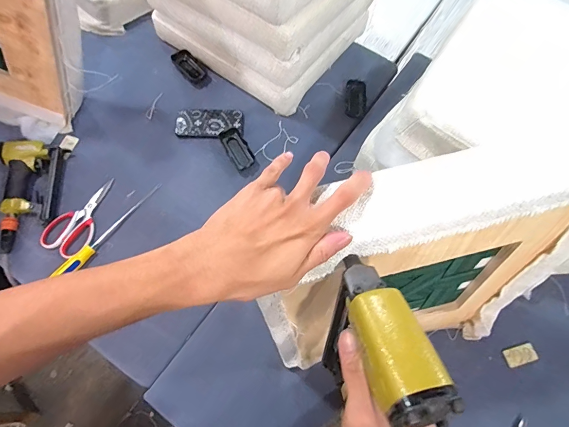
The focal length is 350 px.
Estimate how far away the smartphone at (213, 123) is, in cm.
86.9
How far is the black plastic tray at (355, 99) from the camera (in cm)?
91.6
